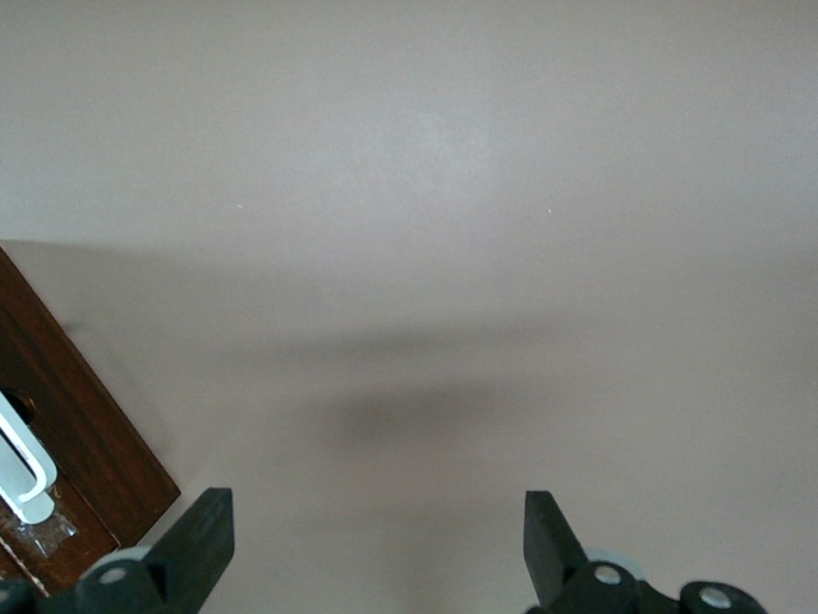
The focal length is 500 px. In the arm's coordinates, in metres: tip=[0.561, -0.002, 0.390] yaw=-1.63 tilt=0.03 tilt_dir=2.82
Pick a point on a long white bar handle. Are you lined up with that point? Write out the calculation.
Long white bar handle: at (27, 466)
Going straight down, the gripper lands at: (402, 294)
Error right in the picture ≈ -0.310 m
Error up in the picture ≈ -0.117 m
Picture right, in the arm's axes = (cos(yaw), sin(yaw)) = (cos(-1.63), sin(-1.63)) = (-0.059, -0.998)
Picture up, in the arm's axes = (-sin(yaw), cos(yaw)) = (0.998, -0.059)
Move = error right × picture right + error up × picture up = -0.310 × (-0.059, -0.998) + (-0.117) × (0.998, -0.059) = (-0.098, 0.316) m
New position = tip + move = (0.561, -0.002) + (-0.098, 0.316) = (0.463, 0.314) m
Length of the move = √((-0.098)² + 0.316²) = 0.331 m
Lined up (within 0.02 m)? 0.331 ≥ 0.02, so no
